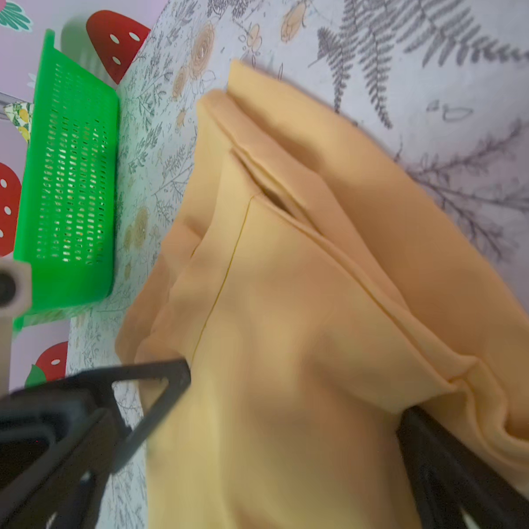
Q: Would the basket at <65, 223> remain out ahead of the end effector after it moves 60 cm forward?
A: nope
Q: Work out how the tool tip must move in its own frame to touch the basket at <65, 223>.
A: It's 22.9 cm to the left, 3.2 cm down and 26.4 cm forward in the gripper's frame.
